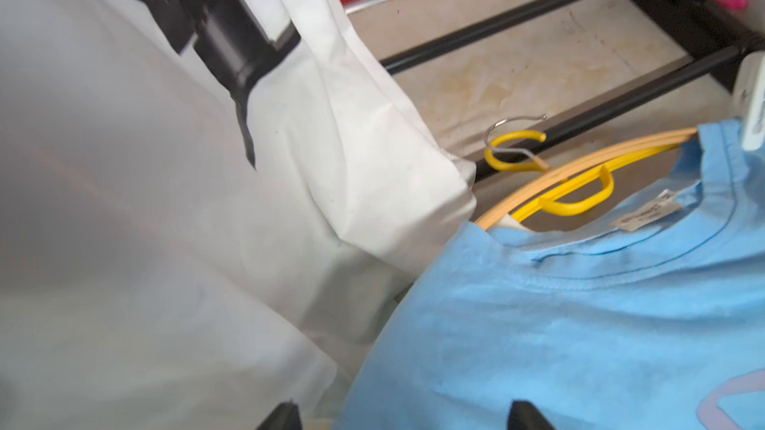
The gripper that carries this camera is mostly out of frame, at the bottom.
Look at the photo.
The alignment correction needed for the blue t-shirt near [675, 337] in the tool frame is 13.2 cm right and 2.5 cm down.
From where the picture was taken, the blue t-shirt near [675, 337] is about 15.9 cm away.
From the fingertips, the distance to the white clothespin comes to 30.1 cm.
